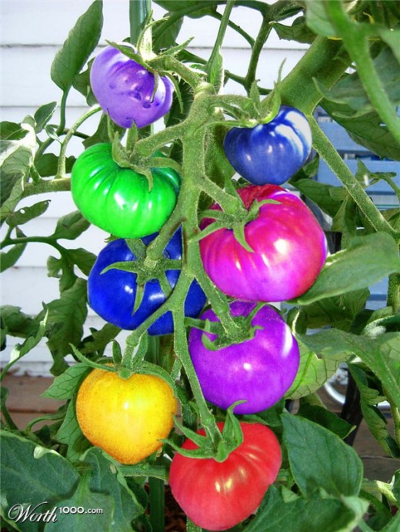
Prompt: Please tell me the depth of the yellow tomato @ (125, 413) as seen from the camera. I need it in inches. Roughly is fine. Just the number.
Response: 22

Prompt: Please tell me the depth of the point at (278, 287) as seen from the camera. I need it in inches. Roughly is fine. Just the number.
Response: 19

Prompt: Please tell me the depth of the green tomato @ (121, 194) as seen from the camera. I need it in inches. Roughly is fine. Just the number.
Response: 19

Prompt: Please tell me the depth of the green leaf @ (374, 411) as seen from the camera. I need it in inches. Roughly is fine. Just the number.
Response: 25

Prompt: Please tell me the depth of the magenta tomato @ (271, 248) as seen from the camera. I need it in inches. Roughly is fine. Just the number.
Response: 19

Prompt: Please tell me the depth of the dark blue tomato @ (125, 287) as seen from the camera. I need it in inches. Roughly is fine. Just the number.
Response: 22

